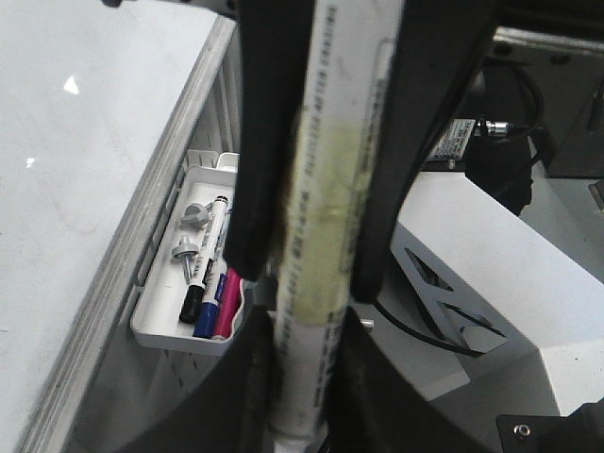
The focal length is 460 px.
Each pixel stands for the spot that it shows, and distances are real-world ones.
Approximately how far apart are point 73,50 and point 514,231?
393 mm

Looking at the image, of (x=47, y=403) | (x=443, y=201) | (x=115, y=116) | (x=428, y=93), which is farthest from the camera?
(x=443, y=201)

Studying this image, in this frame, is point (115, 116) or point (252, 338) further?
point (115, 116)

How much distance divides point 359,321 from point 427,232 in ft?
1.15

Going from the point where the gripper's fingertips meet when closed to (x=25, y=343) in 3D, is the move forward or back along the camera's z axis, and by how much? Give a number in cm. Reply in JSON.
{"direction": "forward", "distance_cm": 9.1}

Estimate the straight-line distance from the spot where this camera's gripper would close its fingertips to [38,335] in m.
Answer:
0.15

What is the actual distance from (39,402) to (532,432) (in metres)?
0.26

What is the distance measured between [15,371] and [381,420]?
0.19 metres

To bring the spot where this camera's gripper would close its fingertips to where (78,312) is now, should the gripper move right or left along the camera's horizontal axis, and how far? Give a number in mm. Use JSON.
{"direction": "left", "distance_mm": 109}

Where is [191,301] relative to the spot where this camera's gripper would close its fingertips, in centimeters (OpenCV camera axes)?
(-10.1, 5.2, 30.8)

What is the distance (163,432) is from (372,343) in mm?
45

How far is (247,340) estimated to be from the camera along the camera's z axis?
92 millimetres

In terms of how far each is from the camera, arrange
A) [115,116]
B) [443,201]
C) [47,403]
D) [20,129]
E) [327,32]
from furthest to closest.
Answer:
[443,201] → [115,116] → [20,129] → [47,403] → [327,32]

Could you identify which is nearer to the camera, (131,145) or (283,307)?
(283,307)

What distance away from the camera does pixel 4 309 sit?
206 millimetres

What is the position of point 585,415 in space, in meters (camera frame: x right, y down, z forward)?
(0.148, 0.109, 0.245)

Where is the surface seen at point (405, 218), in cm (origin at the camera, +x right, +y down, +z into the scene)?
(9.7, 1.0, 44.0)

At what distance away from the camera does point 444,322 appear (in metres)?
0.50

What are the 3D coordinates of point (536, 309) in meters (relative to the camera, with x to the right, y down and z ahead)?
(0.211, 0.092, 0.425)

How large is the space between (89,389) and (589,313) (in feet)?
1.37

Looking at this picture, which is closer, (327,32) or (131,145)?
(327,32)

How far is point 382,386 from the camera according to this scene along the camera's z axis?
7.8 centimetres

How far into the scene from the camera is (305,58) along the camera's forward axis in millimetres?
98

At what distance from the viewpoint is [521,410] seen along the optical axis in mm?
448

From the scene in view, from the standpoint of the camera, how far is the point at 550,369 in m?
0.41

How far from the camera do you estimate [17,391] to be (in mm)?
197

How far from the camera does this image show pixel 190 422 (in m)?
0.07
